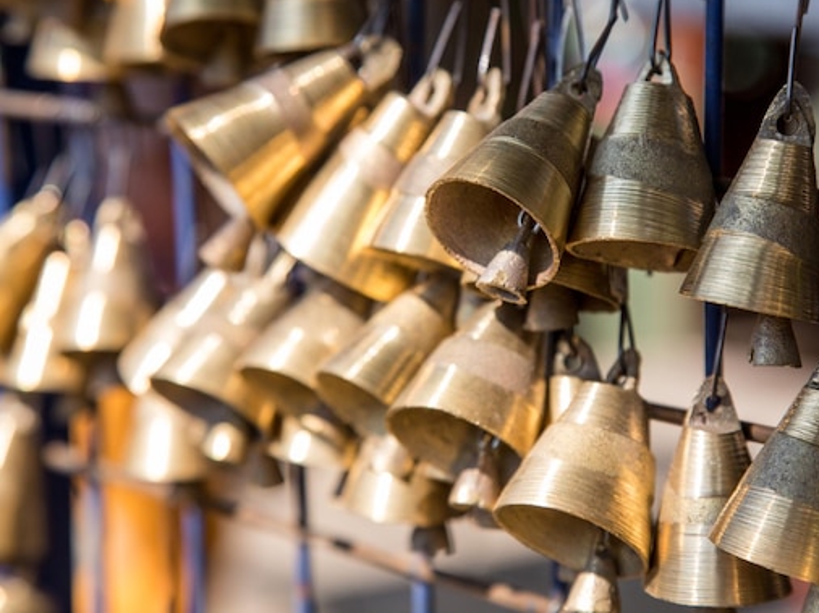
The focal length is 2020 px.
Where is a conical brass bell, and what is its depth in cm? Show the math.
Location: (771, 230)
Endpoints: (755, 363), (787, 88)
Span in the image = sqrt((787 - 755)^2 + (363 - 88)^2) = 277 px
Physical span ≈ 9.6 cm
Distance = focal length * physical span / span in the image = 2020 * 9.6 / 277 = 70.0 cm
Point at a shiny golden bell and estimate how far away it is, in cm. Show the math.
Location: (277, 125)
Endpoints: (199, 177), (395, 44)
Span in the image = sqrt((395 - 199)^2 + (177 - 44)^2) = 237 px
Physical span ≈ 10.1 cm
Distance = focal length * physical span / span in the image = 2020 * 10.1 / 237 = 86.1 cm
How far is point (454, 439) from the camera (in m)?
0.826
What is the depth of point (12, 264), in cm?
107.1
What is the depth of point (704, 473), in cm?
74.0
